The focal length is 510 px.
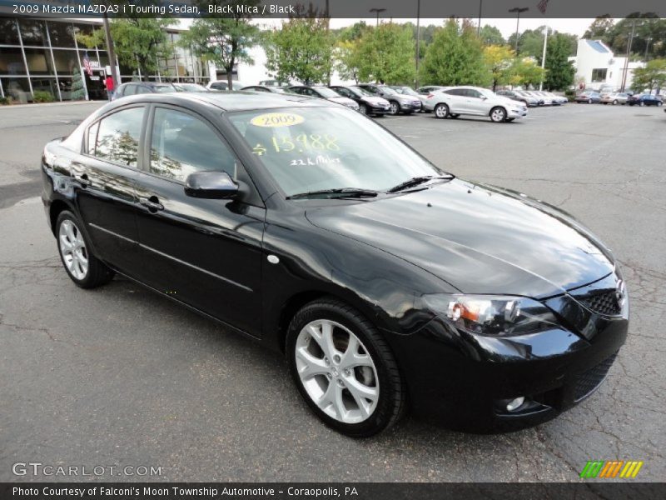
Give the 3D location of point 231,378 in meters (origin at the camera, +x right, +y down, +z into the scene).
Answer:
(-0.62, 0.78, 3.10)

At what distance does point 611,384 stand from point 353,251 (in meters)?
1.82

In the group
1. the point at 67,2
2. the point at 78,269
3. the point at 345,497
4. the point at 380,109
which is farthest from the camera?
the point at 67,2

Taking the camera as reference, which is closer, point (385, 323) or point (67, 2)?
point (385, 323)

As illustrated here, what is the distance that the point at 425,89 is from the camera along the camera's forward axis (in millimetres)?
33906

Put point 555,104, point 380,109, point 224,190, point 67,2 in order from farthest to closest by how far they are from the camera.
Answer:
point 555,104
point 67,2
point 380,109
point 224,190

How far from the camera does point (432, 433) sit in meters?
2.59

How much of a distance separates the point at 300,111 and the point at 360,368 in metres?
1.89

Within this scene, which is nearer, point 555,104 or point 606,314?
point 606,314

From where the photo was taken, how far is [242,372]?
124 inches

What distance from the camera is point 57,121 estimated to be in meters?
20.9

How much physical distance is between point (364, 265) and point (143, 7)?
92.5 ft

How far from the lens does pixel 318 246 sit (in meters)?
2.53

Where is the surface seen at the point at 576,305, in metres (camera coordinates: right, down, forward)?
(1.09, 0.25, 2.28)

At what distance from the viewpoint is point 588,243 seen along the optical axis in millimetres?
2840

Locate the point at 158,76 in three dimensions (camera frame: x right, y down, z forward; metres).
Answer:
(-13.16, -13.10, 38.44)

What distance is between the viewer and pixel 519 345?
2117 millimetres

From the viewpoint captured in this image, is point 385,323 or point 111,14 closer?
point 385,323

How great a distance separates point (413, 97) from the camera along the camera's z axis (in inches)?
1120

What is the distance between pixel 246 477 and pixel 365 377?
0.71m

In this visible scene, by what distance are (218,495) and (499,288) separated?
4.99 feet

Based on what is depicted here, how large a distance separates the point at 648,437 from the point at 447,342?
130 cm

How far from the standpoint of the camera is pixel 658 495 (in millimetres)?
2195
